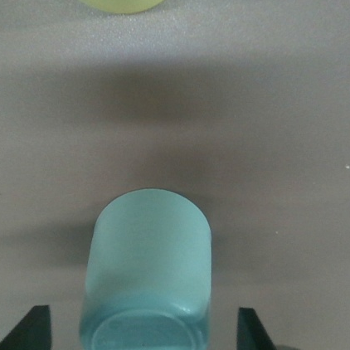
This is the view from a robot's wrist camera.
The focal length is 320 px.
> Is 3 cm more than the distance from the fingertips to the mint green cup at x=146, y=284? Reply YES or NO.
NO
